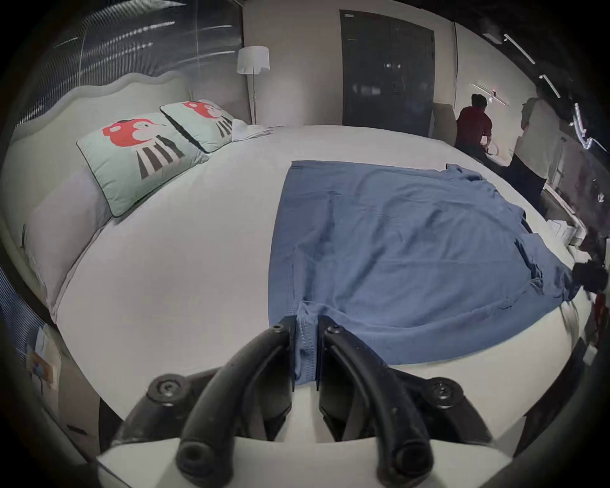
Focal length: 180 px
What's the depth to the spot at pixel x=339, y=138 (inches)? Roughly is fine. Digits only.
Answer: 27
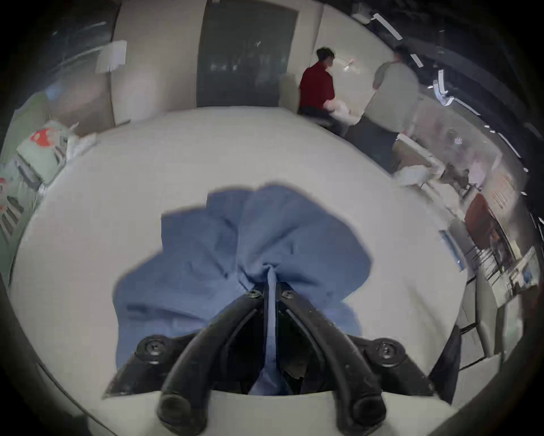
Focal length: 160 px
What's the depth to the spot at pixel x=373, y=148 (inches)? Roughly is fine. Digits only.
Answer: 46
